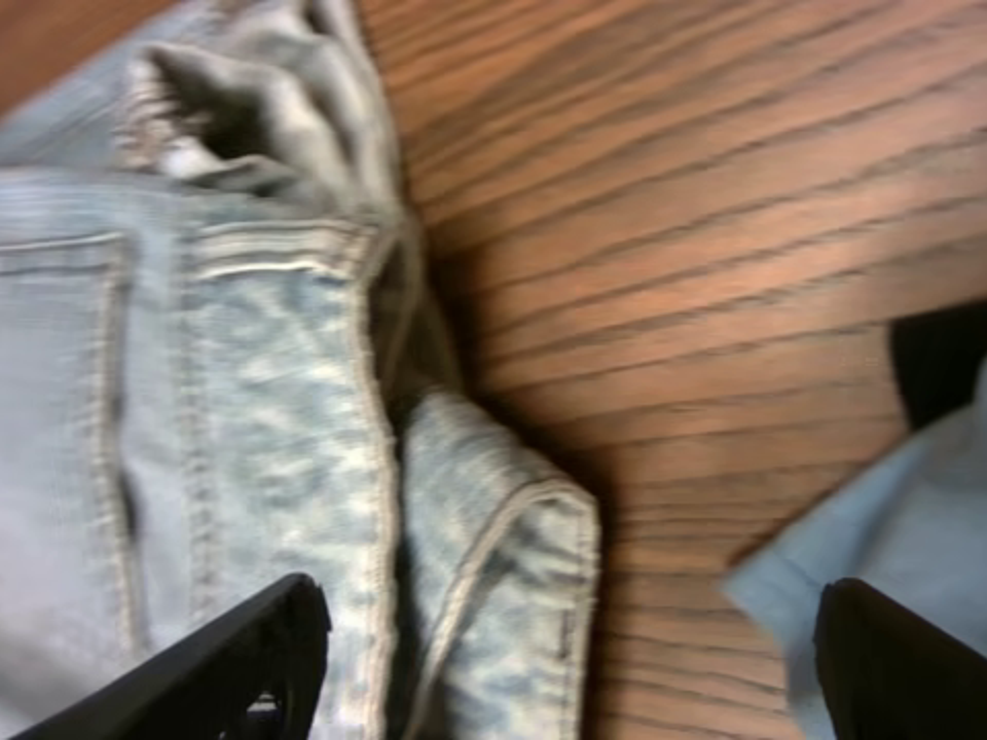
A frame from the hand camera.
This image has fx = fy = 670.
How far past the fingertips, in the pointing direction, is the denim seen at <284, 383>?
6.8 cm
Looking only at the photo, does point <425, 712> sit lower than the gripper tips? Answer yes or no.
yes
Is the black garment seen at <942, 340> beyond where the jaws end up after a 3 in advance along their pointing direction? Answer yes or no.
no
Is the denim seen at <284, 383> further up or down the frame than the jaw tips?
up
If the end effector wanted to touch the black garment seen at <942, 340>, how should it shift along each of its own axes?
7.0 cm right, 2.4 cm up and 4.5 cm forward
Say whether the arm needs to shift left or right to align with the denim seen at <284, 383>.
left
